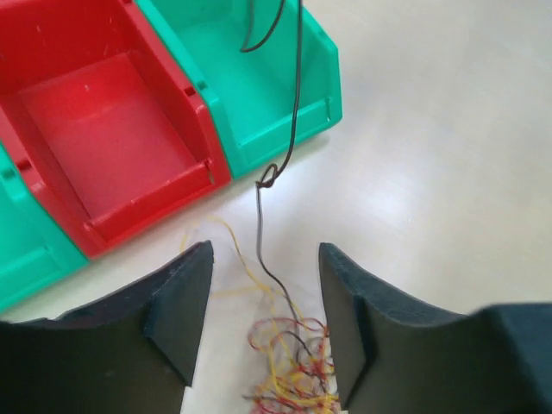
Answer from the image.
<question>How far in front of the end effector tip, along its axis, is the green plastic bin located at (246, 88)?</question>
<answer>Looks like 22.3cm.</answer>
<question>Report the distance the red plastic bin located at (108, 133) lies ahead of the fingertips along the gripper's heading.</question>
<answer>Approx. 15.6cm.</answer>
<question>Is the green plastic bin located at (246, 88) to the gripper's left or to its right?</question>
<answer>Left, that's it.</answer>
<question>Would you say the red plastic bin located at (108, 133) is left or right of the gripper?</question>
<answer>I'd say left.</answer>
